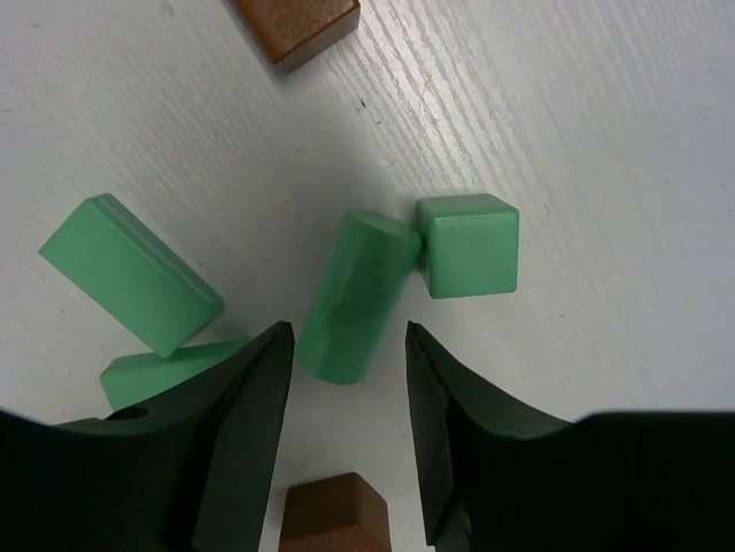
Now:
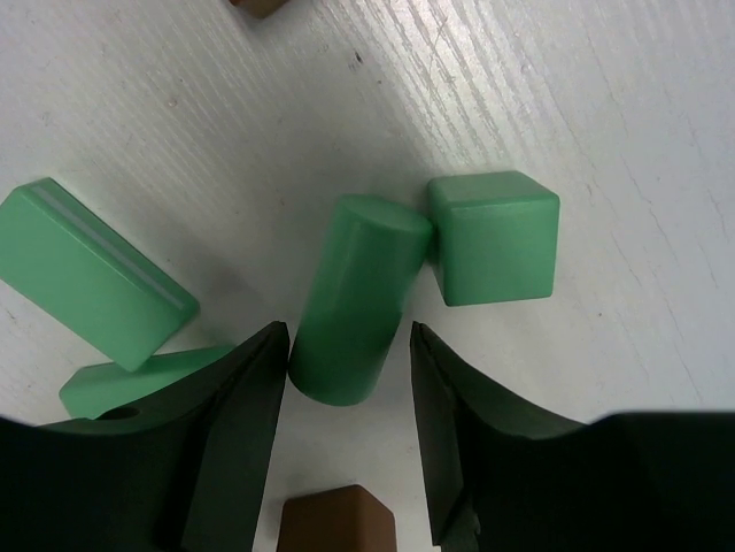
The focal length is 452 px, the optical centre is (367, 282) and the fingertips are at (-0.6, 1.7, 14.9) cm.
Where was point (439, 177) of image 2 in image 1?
[426, 197]
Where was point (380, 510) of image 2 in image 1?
[375, 498]
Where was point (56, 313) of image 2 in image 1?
[107, 305]
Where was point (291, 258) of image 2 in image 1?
[303, 261]
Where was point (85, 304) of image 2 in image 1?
[132, 297]
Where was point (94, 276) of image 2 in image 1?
[142, 274]
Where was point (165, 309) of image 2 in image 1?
[196, 305]
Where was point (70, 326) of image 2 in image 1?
[117, 316]
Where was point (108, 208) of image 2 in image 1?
[154, 218]
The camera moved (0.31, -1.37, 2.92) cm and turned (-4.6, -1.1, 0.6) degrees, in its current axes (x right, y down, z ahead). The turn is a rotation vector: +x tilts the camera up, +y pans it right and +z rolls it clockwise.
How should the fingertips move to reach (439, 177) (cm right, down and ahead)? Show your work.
Match in image 1: (426, 197)
Lens distortion: small
Corrected for the turn = (426, 197) rotated by (4.6, 1.1, -0.6) degrees = (435, 158)
Disparity in y = 158 - 177 = -19 px
Pixels from centre = 158 - 282 = -124 px
Depth = (focal length * move down - pixels from centre * move ahead) / disparity = (452 * (-1.37) - (-124) * 2.92) / (-19) = (-619.24 - (-362.08)) / (-19) = -257.16 / (-19) = 13.5 cm
Right of the camera = (x - centre x) * depth / focal length = (439 - 367) * 13.5 / 452 = 2.2 cm
Down from the camera = (y - centre y) * depth / focal length = (177 - 282) * 13.5 / 452 = -3.1 cm
Offset = (right, down, depth) - fingertips = (2.2, -3.1, 13.5) - (-0.6, 1.7, 14.9) = (2.8, -4.8, -1.4) cm
Between the fingers? no
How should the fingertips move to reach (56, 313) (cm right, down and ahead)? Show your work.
Match in image 1: (107, 305)
Lens distortion: small
Corrected for the turn = (107, 305) rotated by (4.6, 1.1, -0.6) degrees = (119, 271)
Disparity in x = 119 - 56 = 63 px
Pixels from centre = 119 - 367 = -248 px
Depth = (focal length * move right - pixels from centre * move ahead) / disparity = (452 * 0.31 - (-248) * 2.92) / 63 = (140.12 - (-724.16)) / 63 = 864.28 / 63 = 13.7 cm
Right of the camera ≈ -9.6 cm
Down from the camera ≈ 0.9 cm
Offset = (right, down, depth) - fingertips = (-9.6, 0.9, 13.7) - (-0.6, 1.7, 14.9) = (-9.0, -0.8, -1.2) cm
Between the fingers? no
